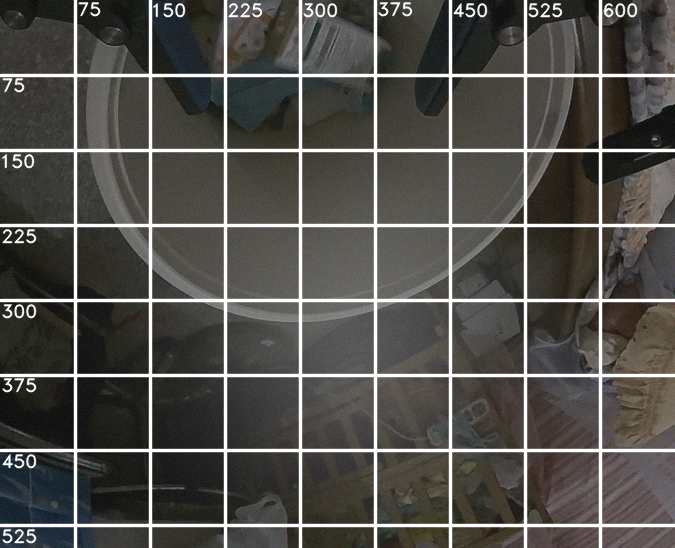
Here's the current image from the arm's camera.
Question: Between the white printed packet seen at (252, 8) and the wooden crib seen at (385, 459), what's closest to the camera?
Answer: the white printed packet

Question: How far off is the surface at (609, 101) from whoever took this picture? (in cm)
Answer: approximately 19.1 cm

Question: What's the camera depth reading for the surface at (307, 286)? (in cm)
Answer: approximately 24.9 cm

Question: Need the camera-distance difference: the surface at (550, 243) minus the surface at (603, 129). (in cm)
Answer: approximately 22.4 cm

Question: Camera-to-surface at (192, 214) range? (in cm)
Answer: approximately 20.6 cm

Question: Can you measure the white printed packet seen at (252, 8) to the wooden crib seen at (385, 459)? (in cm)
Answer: approximately 104.1 cm

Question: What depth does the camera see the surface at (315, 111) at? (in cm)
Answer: approximately 36.1 cm

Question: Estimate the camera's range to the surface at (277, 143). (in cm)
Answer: approximately 35.3 cm

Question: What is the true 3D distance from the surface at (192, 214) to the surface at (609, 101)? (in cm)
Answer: approximately 30.7 cm

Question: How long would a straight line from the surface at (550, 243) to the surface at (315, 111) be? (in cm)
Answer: approximately 35.5 cm

